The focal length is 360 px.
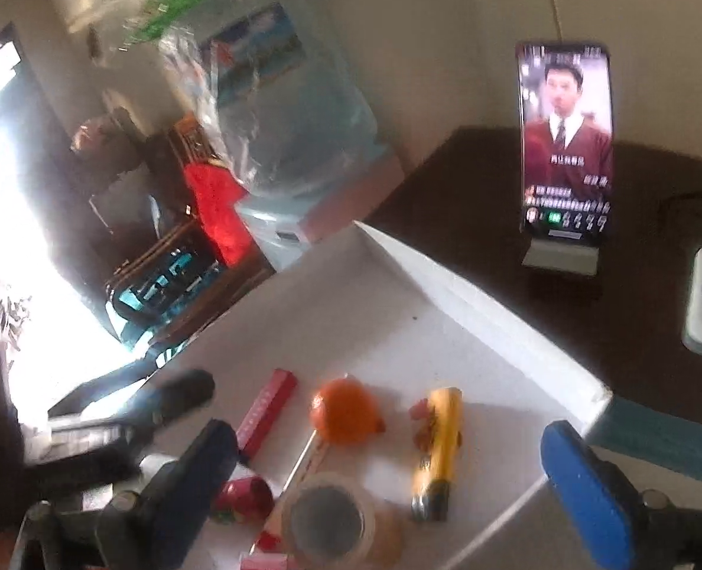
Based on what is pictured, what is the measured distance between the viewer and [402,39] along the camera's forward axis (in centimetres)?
49.4

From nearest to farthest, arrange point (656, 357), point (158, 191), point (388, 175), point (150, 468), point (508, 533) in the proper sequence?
point (508, 533), point (656, 357), point (150, 468), point (388, 175), point (158, 191)

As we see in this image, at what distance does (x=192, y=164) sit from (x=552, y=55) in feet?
3.72

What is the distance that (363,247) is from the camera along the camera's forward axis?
32.8cm

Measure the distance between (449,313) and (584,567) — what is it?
0.19 m

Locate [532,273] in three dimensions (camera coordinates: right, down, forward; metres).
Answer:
(0.138, -0.011, 0.255)

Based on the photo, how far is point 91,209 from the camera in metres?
1.94

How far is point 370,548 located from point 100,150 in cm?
243.9

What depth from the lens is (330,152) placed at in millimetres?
568

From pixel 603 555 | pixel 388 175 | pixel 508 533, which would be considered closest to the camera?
pixel 603 555

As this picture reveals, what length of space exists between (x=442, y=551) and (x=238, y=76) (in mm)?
591

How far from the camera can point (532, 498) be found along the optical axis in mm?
121

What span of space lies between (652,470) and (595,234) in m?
0.17

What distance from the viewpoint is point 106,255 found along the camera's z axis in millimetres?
2025

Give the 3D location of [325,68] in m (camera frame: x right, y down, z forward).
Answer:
(-0.049, -0.354, 0.519)

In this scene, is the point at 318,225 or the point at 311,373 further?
the point at 318,225

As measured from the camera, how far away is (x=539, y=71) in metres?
0.21

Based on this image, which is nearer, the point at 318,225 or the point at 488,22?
the point at 488,22

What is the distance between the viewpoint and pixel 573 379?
0.15m

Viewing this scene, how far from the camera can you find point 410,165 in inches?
26.88

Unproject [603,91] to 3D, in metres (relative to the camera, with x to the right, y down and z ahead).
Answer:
(0.175, -0.146, 0.188)

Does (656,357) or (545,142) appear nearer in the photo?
(656,357)

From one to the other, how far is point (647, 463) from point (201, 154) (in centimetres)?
132.3
